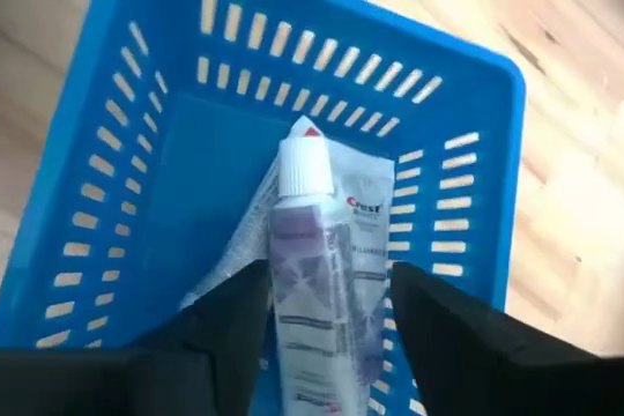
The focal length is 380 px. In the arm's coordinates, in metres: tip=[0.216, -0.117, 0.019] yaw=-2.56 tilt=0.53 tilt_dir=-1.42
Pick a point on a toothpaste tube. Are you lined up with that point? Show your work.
Toothpaste tube: at (311, 290)
Going straight down, the gripper lands at: (325, 272)
Gap right in the image ≈ -0.005 m
Gap up in the image ≈ -0.005 m
Image right, in the arm's axes = (cos(yaw), sin(yaw)) = (cos(-2.56), sin(-2.56)) = (-0.836, -0.549)
Image up, in the arm's axes = (-sin(yaw), cos(yaw)) = (0.549, -0.836)
Move = gap right × image right + gap up × image up = -0.005 × (-0.836, -0.549) + (-0.005) × (0.549, -0.836) = (0.001, 0.007) m
Goal = tip + move = (0.216, -0.117) + (0.001, 0.007) = (0.217, -0.110) m
Distance to move = √(0.001² + 0.007²) = 0.007 m
Lined up (within 0.02 m)? 0.007 < 0.02, so yes
